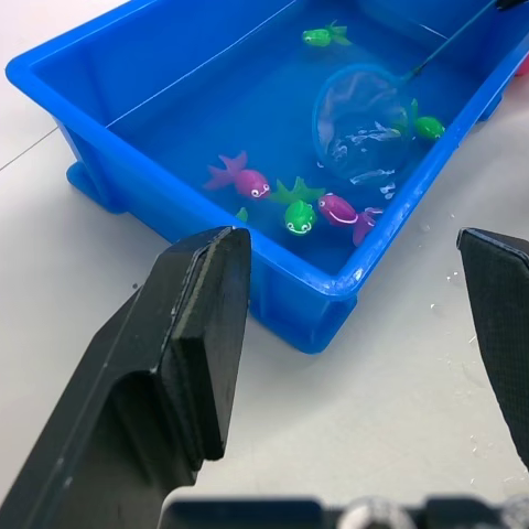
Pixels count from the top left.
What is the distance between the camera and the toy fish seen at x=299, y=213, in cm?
24.3cm

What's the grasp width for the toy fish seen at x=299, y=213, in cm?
1.6cm

